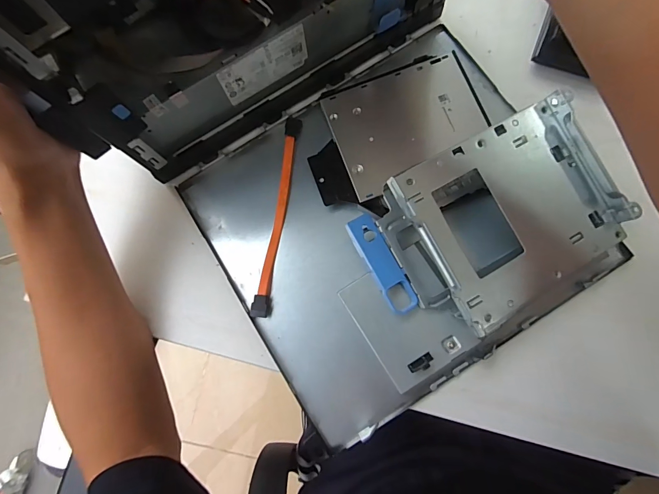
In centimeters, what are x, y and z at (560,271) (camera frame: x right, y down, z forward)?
(16.7, 1.8, 25.7)

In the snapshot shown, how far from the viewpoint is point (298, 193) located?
321mm

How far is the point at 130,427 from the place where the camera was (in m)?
0.282

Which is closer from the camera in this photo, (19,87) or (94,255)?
(19,87)

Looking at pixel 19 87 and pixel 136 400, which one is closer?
pixel 19 87

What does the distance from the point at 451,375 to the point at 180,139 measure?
0.298 meters

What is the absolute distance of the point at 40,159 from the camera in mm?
220

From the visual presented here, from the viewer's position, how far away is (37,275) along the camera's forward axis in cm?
24.3

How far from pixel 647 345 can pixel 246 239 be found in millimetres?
339

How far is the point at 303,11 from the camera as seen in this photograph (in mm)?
273

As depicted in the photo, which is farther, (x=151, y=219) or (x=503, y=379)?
(x=151, y=219)

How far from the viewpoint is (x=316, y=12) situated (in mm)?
276

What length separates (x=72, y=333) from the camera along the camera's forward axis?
257 millimetres

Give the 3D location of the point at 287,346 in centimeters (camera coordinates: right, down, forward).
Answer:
(-3.6, 8.4, 30.0)

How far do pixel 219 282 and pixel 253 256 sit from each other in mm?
36

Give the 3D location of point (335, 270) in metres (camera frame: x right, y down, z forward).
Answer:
(0.005, 0.020, 0.312)

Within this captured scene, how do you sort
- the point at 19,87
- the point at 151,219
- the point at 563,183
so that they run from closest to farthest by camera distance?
the point at 19,87 < the point at 563,183 < the point at 151,219

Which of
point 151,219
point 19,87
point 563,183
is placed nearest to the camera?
point 19,87

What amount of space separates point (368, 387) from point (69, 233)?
253 millimetres

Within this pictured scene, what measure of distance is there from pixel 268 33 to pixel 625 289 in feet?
1.151

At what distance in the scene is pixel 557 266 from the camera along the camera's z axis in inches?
10.15

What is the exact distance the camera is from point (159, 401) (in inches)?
12.16

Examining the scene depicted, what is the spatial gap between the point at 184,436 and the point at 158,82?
39.98 inches
